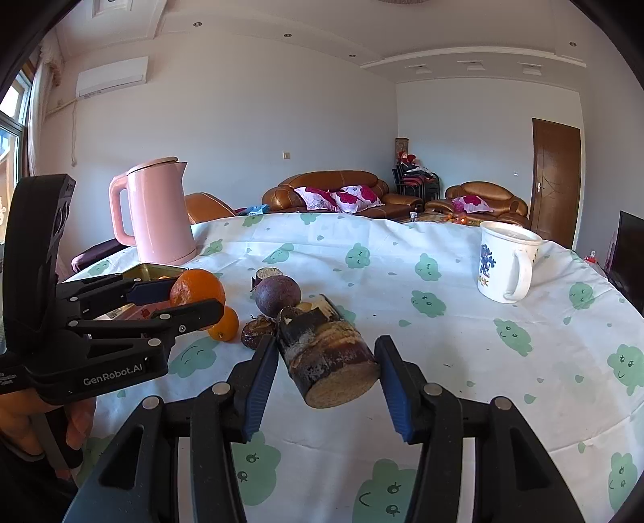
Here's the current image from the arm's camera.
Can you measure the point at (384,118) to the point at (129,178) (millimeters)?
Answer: About 4544 mm apart.
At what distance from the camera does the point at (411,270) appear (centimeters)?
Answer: Approximately 38.4 cm.
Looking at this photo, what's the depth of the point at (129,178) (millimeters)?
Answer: Close to 359 mm.
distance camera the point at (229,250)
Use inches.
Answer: Estimated at 19.5 in.
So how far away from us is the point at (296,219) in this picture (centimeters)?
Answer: About 49.9 cm from the camera.
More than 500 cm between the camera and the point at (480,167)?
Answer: no
